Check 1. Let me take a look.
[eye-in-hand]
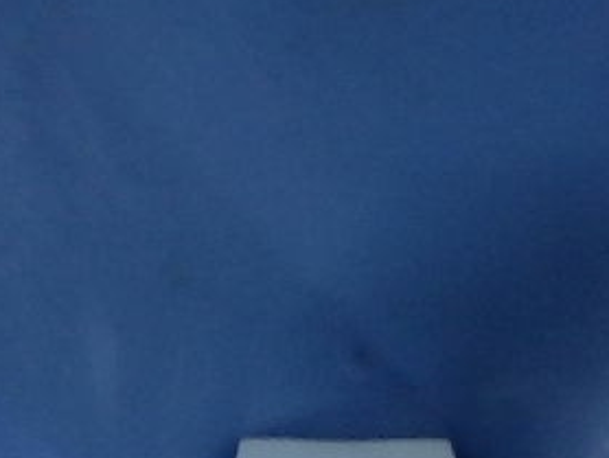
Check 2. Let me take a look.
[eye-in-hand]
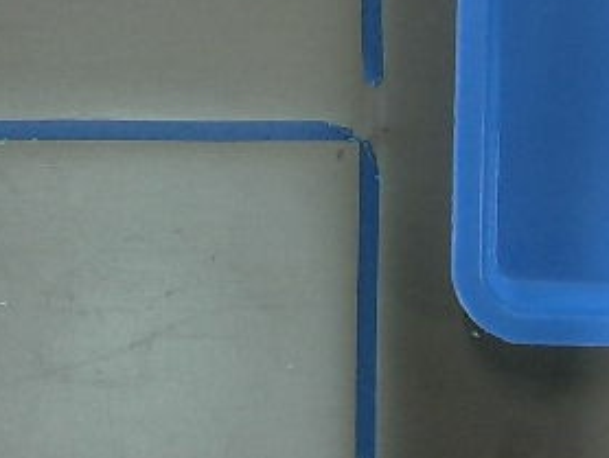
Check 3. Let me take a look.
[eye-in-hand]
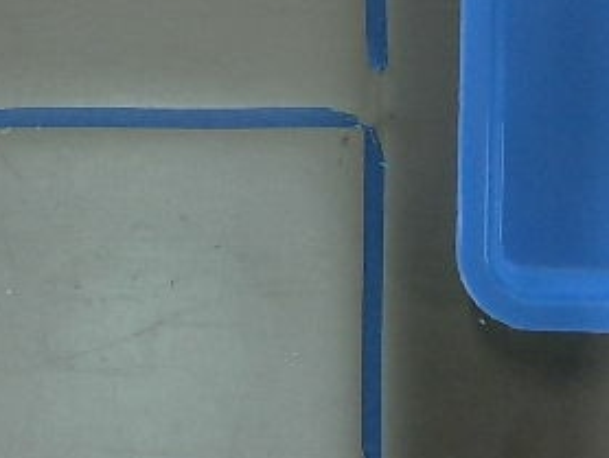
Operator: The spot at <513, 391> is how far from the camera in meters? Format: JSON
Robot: {"value_m": 0.524}
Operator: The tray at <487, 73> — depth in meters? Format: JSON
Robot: {"value_m": 0.470}
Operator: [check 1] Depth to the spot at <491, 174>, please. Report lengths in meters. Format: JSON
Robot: {"value_m": 0.145}
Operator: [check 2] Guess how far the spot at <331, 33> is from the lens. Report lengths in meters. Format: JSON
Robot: {"value_m": 0.501}
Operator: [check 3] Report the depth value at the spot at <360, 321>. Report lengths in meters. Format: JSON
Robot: {"value_m": 0.521}
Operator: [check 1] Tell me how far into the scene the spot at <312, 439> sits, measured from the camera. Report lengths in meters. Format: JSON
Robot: {"value_m": 0.153}
